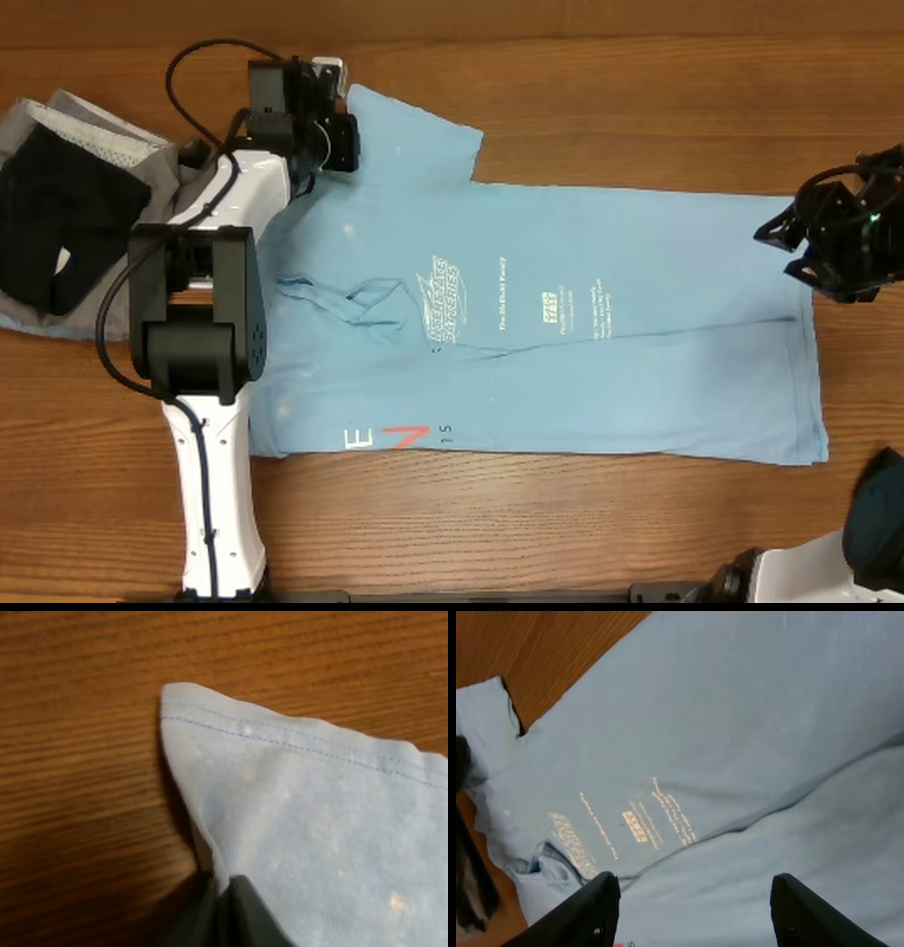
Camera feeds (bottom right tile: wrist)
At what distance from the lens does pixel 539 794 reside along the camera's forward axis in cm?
44.4

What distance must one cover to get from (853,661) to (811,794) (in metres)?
0.100

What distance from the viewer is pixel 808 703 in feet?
0.716

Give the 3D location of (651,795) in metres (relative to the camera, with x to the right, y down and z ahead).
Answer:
(-0.030, 0.018, 0.330)

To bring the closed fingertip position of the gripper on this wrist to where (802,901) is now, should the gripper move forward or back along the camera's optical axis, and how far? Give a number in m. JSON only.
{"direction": "back", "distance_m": 0.025}

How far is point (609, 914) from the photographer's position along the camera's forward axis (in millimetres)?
88

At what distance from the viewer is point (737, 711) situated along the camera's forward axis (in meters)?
0.249

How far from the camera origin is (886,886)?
228 millimetres

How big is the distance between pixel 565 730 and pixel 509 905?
0.466m

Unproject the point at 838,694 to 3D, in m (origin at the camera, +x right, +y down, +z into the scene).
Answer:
(0.112, -0.059, 0.206)

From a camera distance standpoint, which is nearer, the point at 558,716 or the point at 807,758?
the point at 807,758

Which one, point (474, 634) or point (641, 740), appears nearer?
point (641, 740)

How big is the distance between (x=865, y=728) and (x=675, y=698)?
0.511 ft

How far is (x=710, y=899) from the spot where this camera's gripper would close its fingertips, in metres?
0.257

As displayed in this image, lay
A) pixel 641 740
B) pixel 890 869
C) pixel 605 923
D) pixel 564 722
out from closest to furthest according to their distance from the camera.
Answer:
pixel 605 923, pixel 890 869, pixel 641 740, pixel 564 722

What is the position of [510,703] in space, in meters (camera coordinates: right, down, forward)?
(-0.224, -0.100, 0.410)

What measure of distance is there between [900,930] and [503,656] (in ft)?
1.666

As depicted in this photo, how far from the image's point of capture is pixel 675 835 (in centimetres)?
32.8

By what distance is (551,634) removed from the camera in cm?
33.2

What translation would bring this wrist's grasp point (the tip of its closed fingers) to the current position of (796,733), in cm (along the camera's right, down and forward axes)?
(8.6, -6.9, 13.4)

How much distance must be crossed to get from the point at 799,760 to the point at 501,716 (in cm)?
40.0

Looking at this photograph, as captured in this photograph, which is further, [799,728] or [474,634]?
[474,634]

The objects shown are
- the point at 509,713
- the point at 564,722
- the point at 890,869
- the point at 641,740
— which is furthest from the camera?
the point at 509,713

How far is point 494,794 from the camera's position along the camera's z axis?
0.514 metres

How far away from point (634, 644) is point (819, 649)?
16.2 cm

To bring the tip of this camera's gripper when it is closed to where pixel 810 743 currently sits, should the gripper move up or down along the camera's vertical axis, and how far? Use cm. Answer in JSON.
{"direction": "up", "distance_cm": 6.2}

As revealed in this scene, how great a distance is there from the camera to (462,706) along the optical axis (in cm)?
47.5
